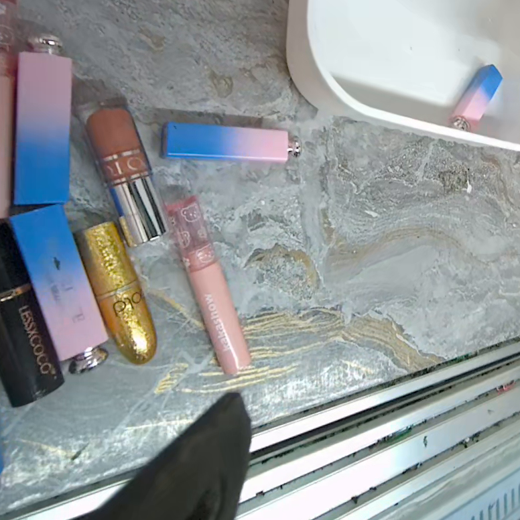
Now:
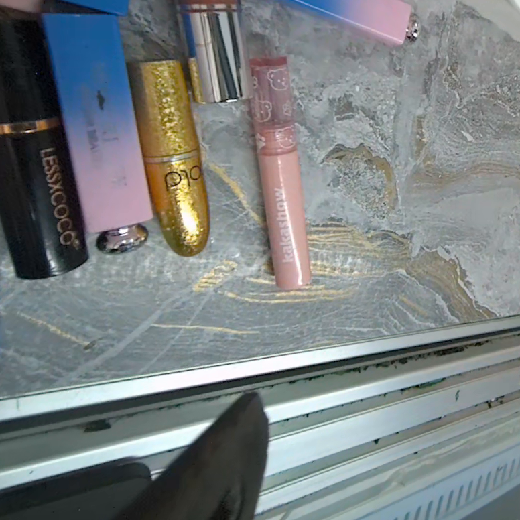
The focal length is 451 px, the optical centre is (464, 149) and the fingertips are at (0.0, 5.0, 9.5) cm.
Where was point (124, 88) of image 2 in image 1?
[74, 251]
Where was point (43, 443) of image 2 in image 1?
out of view
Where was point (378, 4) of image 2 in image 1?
[260, 138]
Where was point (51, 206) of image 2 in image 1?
[31, 347]
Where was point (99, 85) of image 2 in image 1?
[54, 253]
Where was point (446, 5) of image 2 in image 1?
[325, 120]
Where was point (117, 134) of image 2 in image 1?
[72, 284]
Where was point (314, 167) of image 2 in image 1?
[239, 272]
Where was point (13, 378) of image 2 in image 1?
[18, 493]
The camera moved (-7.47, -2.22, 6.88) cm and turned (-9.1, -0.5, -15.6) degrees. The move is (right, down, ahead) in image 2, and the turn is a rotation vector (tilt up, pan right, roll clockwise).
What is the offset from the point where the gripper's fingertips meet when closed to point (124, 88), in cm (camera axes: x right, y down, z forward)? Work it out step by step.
In image 1: (74, 251)
Lens distortion: small
With the camera's turn undone = (74, 251) rotated by (9.1, 0.5, 15.6) degrees = (79, 72)
Disparity in x = 79 − 124 = -45 px
Pixels from centre = 79 − 464 = -385 px
Depth = (focal length × move right − pixels from centre × move ahead) / disparity = (451 × (-7.47) − (-385) × 6.88) / (-45) = (-3368.97 − (-2648.8)) / (-45) = -720.17 / (-45) = 16.0 cm
Right of the camera = (x − centre x) × depth / focal length = (124 − 464) × 16.0 / 451 = -12.1 cm
Down from the camera = (y − centre y) × depth / focal length = (88 − 149) × 16.0 / 451 = -2.2 cm
Offset = (right, down, depth) − fingertips = (-12.1, -2.2, 16.0) − (0.0, 5.0, 9.5) = (-12.1, -7.2, 6.5) cm
Between the fingers? no
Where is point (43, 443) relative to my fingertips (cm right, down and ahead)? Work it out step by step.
In image 1: out of view, so can't triangulate
Depth by eye ≈ 17.4 cm
Right of the camera ≈ -16.3 cm
Down from the camera ≈ 10.7 cm
Offset = (right, down, depth) − fingertips = (-16.3, 10.7, 17.4) − (0.0, 5.0, 9.5) = (-16.3, 5.7, 7.9) cm
Between the fingers? no
